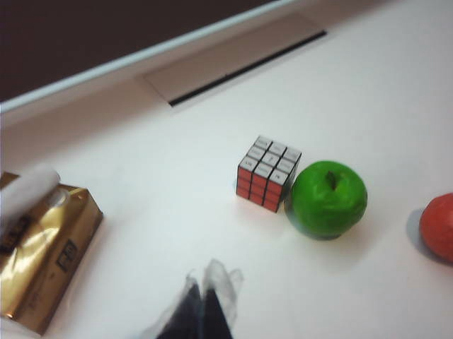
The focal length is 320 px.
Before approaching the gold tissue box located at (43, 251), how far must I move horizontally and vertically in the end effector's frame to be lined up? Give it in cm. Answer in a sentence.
To center the gold tissue box located at (43, 251) on the tool axis, the gripper moves 16.5 cm to the left and 12.9 cm down.

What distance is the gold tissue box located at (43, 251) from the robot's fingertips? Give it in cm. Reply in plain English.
Straight-line range from the fingertips to the gold tissue box located at (43, 251): 26.2 cm.

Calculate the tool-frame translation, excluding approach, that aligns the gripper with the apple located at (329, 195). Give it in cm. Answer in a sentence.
The in-plane displacement from the gripper axis to the apple located at (329, 195) amounts to 10.7 cm to the right and 10.4 cm down.

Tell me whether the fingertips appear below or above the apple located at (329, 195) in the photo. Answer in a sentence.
The fingertips appear below the apple located at (329, 195) in the photo.

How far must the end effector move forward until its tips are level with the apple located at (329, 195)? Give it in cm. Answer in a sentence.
In the pointing direction, the distance still to close between the jaws and the apple located at (329, 195) is 21.2 cm.

